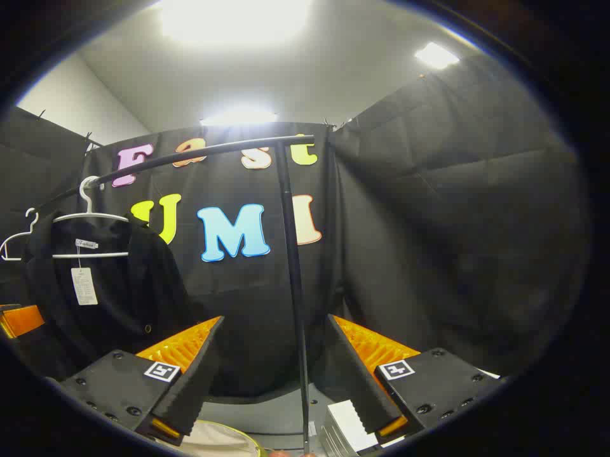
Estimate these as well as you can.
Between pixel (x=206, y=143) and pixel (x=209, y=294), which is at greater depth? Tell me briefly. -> The more distant is pixel (x=206, y=143).
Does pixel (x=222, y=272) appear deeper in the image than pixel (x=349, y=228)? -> No.
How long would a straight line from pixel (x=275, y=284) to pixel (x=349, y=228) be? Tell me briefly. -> Close to 53.6 centimeters.
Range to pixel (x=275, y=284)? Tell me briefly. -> I'd say 99.8 centimeters.
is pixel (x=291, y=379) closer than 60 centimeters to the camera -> No.
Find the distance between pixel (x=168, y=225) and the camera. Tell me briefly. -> Roughly 85.7 centimeters.
